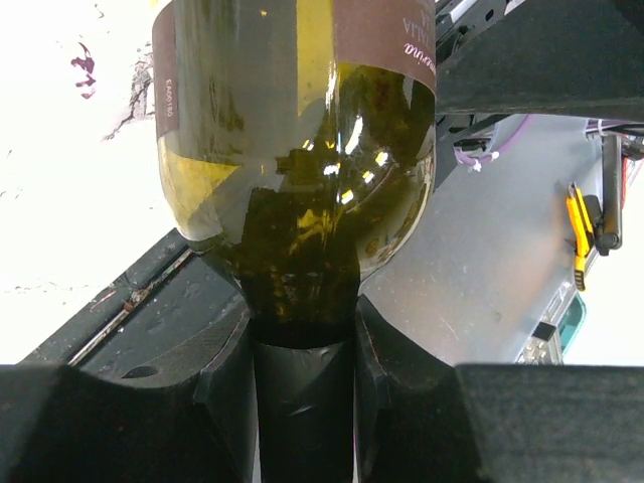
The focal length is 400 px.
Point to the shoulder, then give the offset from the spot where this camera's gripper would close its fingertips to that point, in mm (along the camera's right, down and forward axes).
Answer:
(303, 181), offset (2, -32, -67)

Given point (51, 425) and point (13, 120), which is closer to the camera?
point (51, 425)

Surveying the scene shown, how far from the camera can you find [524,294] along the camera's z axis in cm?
59.0

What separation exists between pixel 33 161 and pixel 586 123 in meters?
0.69

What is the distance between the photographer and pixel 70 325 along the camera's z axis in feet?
0.71

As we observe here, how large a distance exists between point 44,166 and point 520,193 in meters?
0.51

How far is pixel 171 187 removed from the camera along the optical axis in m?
0.09

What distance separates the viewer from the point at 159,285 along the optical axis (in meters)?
0.24

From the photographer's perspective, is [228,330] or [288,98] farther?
[228,330]

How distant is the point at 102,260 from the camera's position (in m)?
0.22

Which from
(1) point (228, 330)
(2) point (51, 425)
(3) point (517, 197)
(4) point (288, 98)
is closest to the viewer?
(2) point (51, 425)

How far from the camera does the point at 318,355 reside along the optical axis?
0.333 feet

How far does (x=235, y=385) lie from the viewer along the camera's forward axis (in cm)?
8.5

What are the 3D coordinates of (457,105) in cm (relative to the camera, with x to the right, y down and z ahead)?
(4.5, -4.8, 13.3)

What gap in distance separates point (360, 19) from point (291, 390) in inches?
3.45

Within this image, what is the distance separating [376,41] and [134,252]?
196 mm

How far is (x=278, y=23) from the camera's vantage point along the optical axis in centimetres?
7.5

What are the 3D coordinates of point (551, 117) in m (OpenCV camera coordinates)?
(0.301, -0.172, 0.519)
